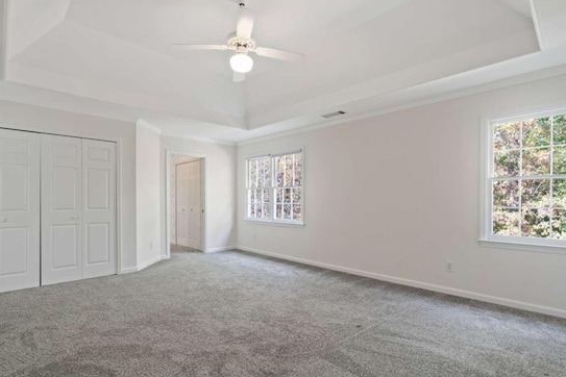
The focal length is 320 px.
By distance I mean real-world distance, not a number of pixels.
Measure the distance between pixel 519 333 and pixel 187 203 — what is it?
640 centimetres

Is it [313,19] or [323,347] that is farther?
[313,19]

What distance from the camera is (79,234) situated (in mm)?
4524

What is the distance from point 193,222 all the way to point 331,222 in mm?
3400

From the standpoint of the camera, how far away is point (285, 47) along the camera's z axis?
4095 mm

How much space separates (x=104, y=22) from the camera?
351 centimetres

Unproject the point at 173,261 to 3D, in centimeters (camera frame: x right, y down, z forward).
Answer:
(-199, 134, 570)

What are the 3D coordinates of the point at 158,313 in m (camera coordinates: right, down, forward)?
(-1.27, 1.29, 3.20)

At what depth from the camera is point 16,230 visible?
401 centimetres

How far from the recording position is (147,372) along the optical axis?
211cm

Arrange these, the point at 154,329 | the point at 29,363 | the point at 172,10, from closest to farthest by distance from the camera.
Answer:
the point at 29,363 → the point at 154,329 → the point at 172,10

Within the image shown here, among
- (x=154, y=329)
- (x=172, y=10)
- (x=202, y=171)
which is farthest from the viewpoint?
(x=202, y=171)

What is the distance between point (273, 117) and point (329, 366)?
3979mm

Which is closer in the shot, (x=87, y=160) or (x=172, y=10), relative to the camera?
(x=172, y=10)

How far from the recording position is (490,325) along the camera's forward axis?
294 centimetres

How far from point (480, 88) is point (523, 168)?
40.4 inches

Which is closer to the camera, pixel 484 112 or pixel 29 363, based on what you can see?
pixel 29 363

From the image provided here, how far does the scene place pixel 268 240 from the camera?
641 centimetres

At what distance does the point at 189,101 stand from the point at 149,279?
108 inches

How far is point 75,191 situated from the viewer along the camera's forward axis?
14.7 feet

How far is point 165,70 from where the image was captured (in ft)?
14.4

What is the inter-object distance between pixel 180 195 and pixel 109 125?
120 inches

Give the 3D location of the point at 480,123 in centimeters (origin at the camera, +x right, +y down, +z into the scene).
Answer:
(230, -76, 370)
